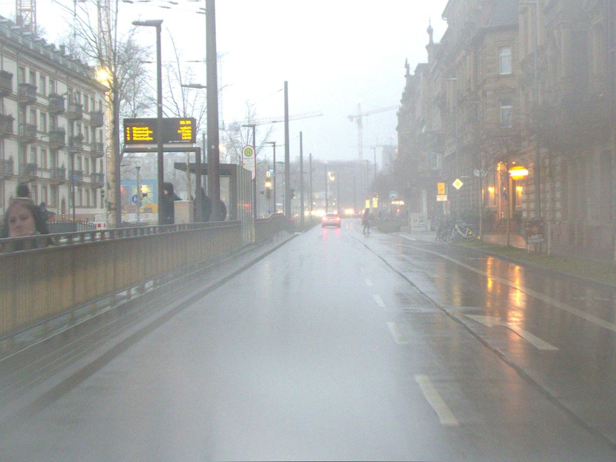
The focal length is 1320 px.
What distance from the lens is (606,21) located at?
4751cm

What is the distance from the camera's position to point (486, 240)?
70.9 metres

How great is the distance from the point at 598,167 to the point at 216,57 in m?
18.5

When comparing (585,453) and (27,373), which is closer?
(585,453)

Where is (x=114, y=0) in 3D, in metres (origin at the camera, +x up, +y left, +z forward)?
(3.73, 3.16, 21.51)

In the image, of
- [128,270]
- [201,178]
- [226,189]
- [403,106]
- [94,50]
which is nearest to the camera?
[128,270]

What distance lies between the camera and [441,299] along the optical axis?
7268 cm

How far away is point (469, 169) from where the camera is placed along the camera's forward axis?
70.8 meters

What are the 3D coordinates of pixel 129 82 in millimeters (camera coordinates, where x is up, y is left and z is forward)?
(2413, 2927, 21629)

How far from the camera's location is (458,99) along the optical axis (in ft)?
232

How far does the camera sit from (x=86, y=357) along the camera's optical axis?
12.6m

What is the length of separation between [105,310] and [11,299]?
4620mm

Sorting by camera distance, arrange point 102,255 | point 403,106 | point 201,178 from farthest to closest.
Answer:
1. point 403,106
2. point 201,178
3. point 102,255

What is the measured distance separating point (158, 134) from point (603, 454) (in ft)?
74.3

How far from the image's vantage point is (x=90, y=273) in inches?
596

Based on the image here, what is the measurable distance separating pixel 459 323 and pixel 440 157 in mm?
8958

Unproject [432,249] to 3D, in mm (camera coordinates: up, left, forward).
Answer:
(-1013, -6896, 72749)

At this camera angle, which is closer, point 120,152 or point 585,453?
point 585,453

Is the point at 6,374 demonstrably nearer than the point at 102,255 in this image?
Yes

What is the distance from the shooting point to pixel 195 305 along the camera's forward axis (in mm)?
20175

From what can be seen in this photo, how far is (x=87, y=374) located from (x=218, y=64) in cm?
2594

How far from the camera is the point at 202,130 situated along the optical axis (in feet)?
99.5

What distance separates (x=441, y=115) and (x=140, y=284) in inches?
2099
